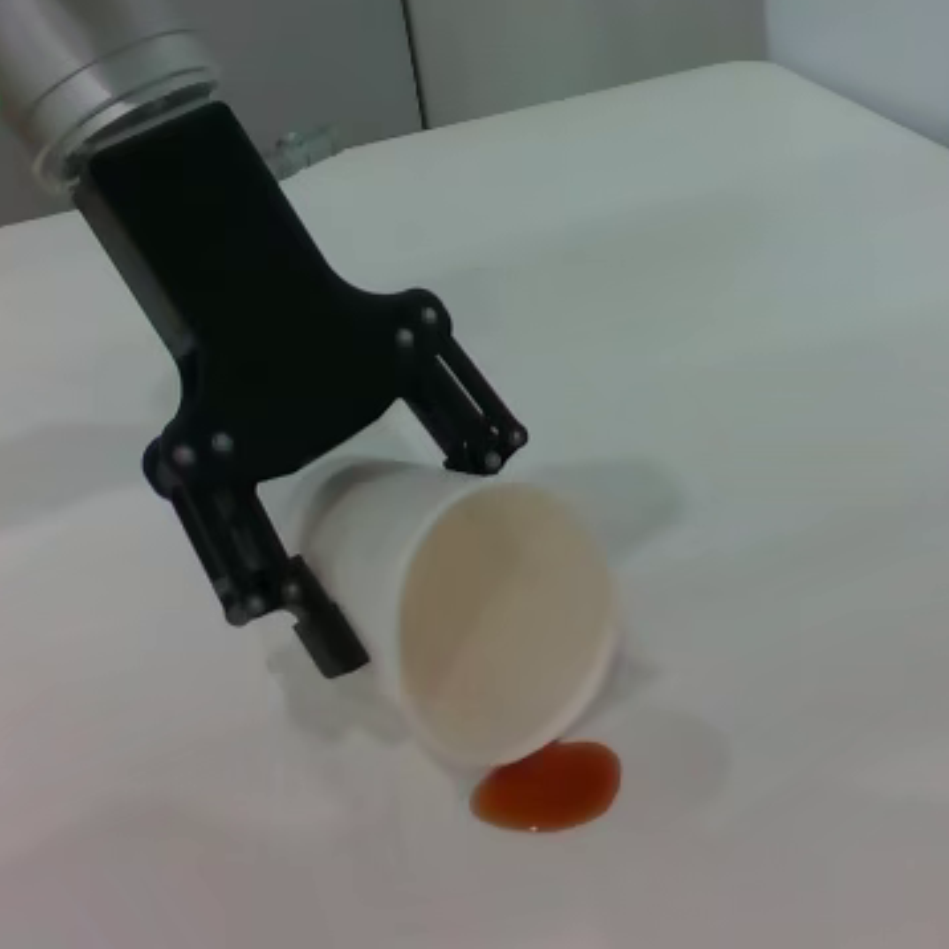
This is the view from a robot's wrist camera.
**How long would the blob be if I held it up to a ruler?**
approximately 3.7 centimeters

